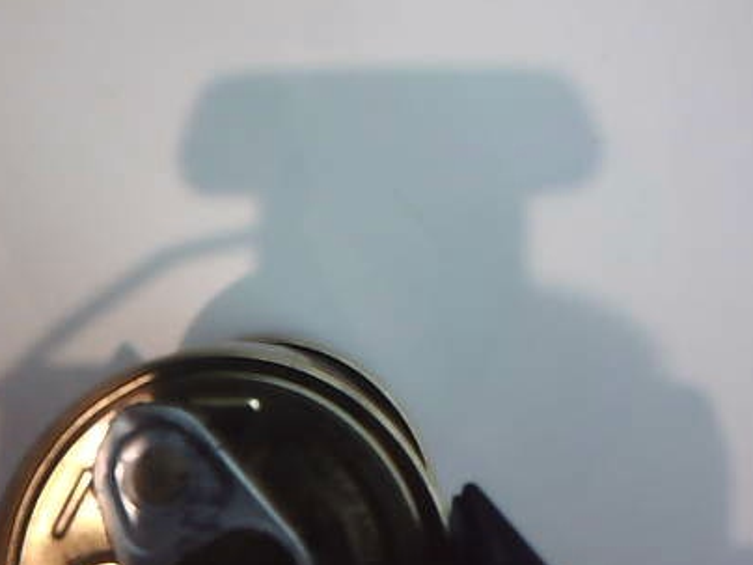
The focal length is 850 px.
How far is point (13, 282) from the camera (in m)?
0.18
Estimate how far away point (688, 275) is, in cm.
16.6
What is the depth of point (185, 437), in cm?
9.8
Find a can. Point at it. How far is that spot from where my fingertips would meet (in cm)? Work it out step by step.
Where the fingertips would meet: at (205, 515), depth ≈ 9.6 cm
Can: at (321, 450), depth ≈ 9.7 cm
Forward = object depth − fingertip depth = 9.7 − 9.6 = 0.1 cm
Right of the fingertips ≈ 1.3 cm
Down from the fingertips ≈ -0.7 cm
Distance = √(forward² + right² + down²) = √(0.1² + 1.3² + (-0.7)²) = 1.5 cm
